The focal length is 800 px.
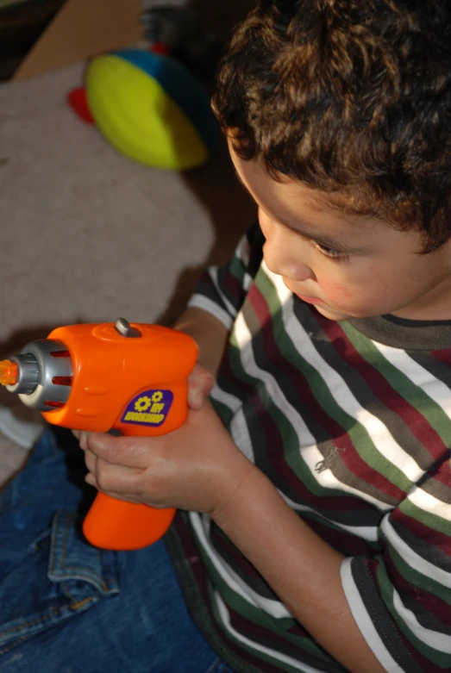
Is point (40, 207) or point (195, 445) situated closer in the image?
point (195, 445)

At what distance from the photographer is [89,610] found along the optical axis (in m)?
0.76

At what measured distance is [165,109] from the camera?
1.54 meters

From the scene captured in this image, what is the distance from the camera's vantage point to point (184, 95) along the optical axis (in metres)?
1.55

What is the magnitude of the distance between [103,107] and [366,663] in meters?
1.22

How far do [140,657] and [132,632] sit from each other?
0.08ft

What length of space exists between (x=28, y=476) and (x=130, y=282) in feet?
2.00

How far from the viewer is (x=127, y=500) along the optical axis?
2.41 feet

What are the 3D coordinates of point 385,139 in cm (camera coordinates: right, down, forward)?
(9, -12, 47)

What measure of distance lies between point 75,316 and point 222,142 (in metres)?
0.53

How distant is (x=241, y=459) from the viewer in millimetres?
716

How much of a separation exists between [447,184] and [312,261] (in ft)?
0.40

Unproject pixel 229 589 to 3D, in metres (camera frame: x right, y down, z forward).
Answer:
(0.00, 0.24, 0.76)

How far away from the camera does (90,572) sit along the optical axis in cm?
76

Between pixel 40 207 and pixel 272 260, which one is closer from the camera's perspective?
pixel 272 260

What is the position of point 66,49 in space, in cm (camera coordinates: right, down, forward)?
(-35, -63, 175)

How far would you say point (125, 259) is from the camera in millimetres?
1465

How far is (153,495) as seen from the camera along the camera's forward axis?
2.36ft

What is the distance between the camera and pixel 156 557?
81cm

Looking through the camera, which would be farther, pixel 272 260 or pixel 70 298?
pixel 70 298

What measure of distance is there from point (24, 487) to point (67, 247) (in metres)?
0.69

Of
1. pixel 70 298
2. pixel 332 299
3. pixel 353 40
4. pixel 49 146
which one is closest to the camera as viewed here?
pixel 353 40

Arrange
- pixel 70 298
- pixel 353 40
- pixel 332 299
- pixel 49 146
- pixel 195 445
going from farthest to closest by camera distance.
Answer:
1. pixel 49 146
2. pixel 70 298
3. pixel 195 445
4. pixel 332 299
5. pixel 353 40
